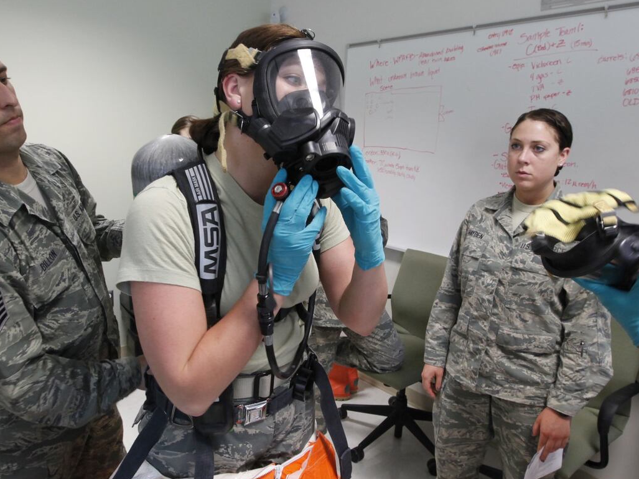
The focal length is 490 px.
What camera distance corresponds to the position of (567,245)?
0.88 metres

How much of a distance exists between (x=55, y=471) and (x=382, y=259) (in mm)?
1012

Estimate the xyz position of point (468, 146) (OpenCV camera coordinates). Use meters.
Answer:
(0.82, -0.50, 2.65)

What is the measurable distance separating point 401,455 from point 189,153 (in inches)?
77.3

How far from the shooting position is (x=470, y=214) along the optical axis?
1.89m

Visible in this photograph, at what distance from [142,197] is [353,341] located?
1.55 m

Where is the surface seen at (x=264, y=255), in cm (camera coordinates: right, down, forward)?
(-9, 3, 81)

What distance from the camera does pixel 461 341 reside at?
179 cm

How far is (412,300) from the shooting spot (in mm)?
2826

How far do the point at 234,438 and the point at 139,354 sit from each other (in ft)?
1.26

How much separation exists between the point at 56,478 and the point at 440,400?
51.3 inches

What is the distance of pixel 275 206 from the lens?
831mm

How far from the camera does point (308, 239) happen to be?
85 cm

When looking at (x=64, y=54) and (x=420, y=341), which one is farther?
(x=64, y=54)

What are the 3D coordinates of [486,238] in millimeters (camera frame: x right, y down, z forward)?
(616, -2, 1758)

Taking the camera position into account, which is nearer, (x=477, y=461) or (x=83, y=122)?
(x=477, y=461)

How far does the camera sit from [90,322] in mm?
1278

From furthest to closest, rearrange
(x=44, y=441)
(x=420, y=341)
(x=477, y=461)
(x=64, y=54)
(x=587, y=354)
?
(x=64, y=54) > (x=420, y=341) > (x=477, y=461) > (x=587, y=354) > (x=44, y=441)

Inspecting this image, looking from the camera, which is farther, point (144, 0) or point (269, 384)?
point (144, 0)

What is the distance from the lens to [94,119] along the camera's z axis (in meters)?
3.45

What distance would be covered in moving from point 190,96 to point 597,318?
10.7ft

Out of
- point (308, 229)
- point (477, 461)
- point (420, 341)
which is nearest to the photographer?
point (308, 229)

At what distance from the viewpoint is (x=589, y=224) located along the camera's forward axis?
0.81m
